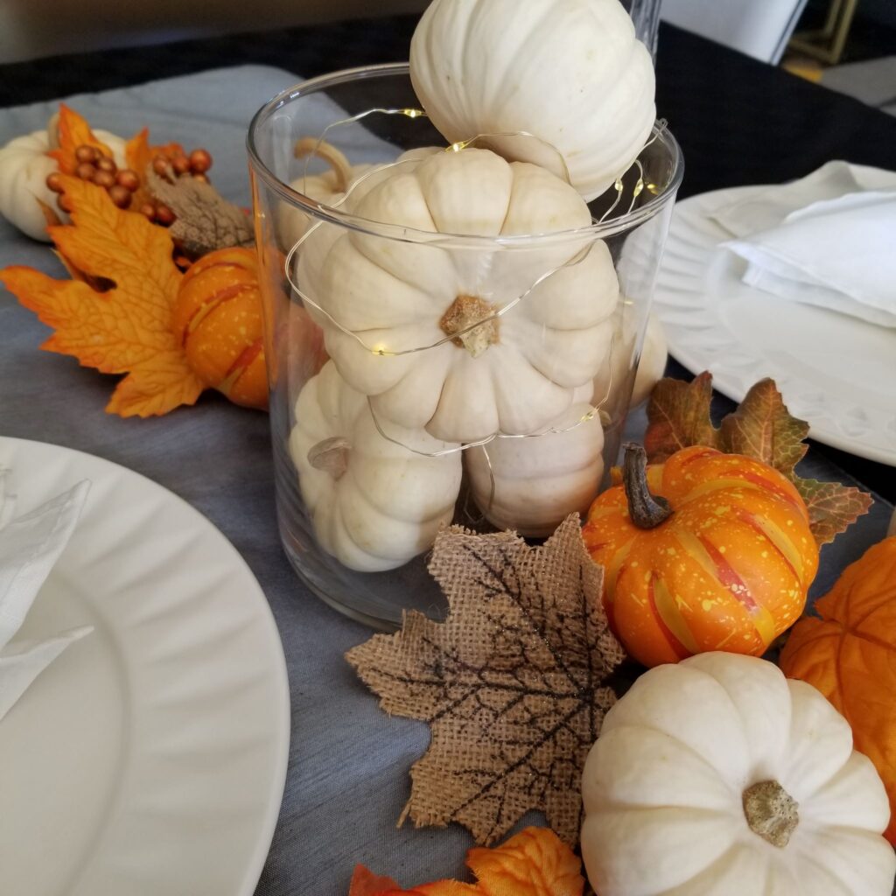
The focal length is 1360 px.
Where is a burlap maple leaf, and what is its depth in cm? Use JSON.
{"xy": [501, 682], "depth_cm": 50.5}
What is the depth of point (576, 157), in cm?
49.5
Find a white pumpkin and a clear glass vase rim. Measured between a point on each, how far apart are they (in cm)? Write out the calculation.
White pumpkin: pixel (462, 297), depth ~ 47.0 cm
Clear glass vase rim: pixel (425, 234), depth ~ 44.6 cm
Gap in the image plane ~ 2.2 cm
Depth gap = 47.0 - 44.6 = 2.4 cm
Straight-line distance = sqrt(gap in the image plane**2 + depth gap**2) = sqrt(2.2**2 + 2.4**2) = 3.3 cm
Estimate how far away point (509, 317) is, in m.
0.480
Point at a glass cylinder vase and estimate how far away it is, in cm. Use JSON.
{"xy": [437, 332], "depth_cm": 47.8}
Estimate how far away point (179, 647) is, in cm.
48.4
